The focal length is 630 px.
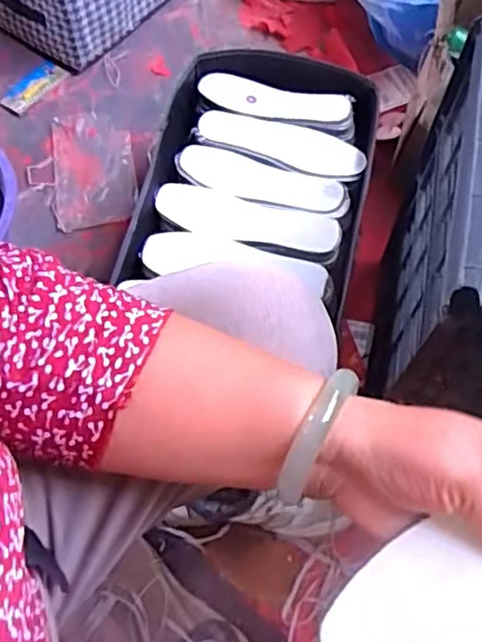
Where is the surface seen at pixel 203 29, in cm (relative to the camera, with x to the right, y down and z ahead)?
(-7.4, -57.1, 116.4)

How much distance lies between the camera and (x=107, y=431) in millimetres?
351

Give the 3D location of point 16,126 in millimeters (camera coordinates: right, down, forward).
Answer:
(-392, -342, 1068)

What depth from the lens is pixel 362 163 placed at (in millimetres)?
839

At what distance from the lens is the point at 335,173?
83.0 centimetres

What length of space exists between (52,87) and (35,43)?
0.100 metres

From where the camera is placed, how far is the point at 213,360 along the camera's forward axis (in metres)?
0.343

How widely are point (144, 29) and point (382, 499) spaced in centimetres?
108.6

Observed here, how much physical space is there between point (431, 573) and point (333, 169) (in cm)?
59.8

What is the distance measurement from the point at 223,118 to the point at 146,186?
160mm

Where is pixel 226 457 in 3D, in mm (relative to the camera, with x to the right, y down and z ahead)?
(-8, 68, 343)

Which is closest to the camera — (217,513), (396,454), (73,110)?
(396,454)

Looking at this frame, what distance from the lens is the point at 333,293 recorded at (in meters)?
0.745

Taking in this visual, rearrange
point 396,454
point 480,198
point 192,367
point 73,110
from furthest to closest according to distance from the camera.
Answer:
point 73,110, point 480,198, point 192,367, point 396,454

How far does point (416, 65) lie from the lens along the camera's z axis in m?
1.053

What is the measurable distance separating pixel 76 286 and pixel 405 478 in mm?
205

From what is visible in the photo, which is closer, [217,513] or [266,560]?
[217,513]

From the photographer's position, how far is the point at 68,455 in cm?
36.9

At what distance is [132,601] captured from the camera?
2.533 ft

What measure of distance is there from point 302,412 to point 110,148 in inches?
32.10

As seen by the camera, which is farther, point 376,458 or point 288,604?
point 288,604

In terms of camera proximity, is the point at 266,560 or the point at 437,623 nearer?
the point at 437,623

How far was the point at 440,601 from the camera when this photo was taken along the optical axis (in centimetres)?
33.3
